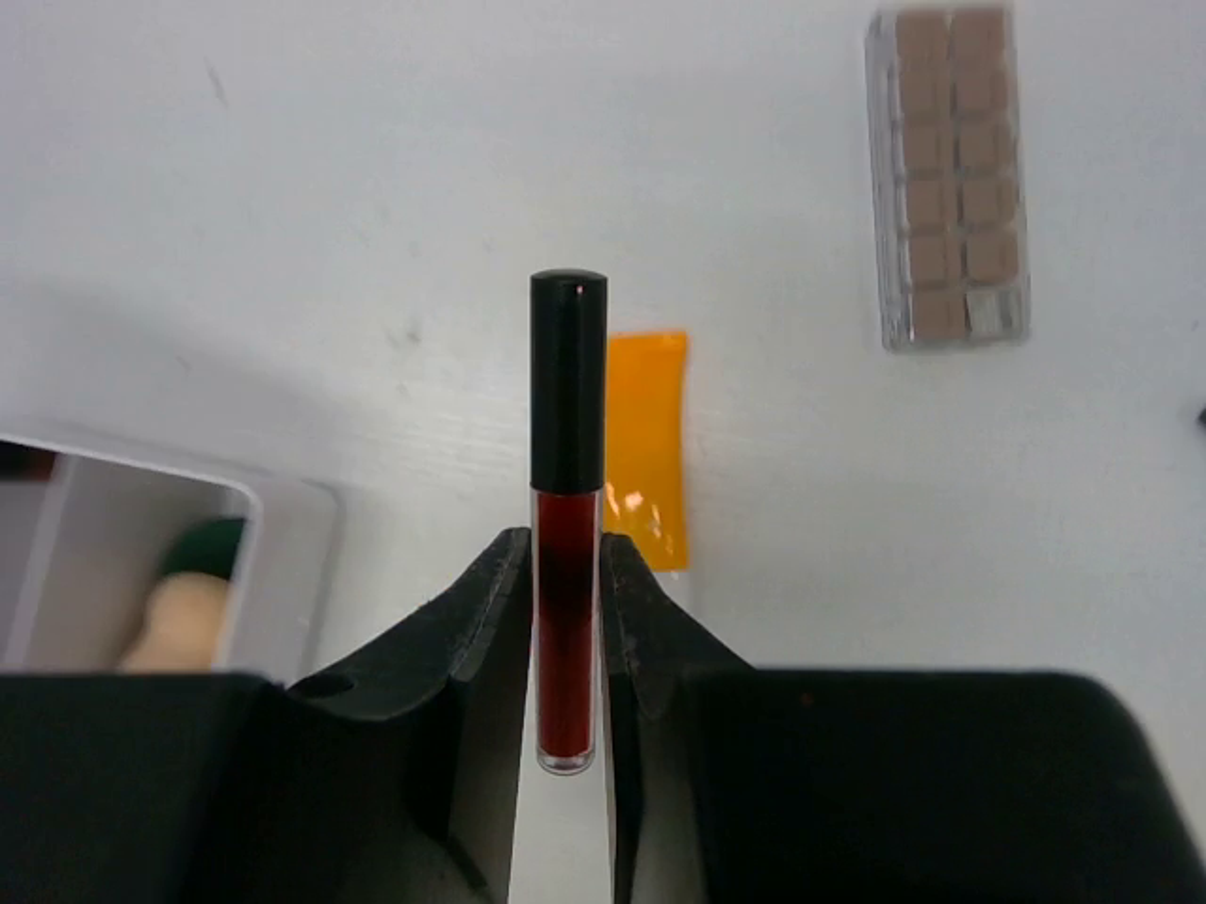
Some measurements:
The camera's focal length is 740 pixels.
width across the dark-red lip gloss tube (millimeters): 11
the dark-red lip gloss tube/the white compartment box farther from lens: white compartment box
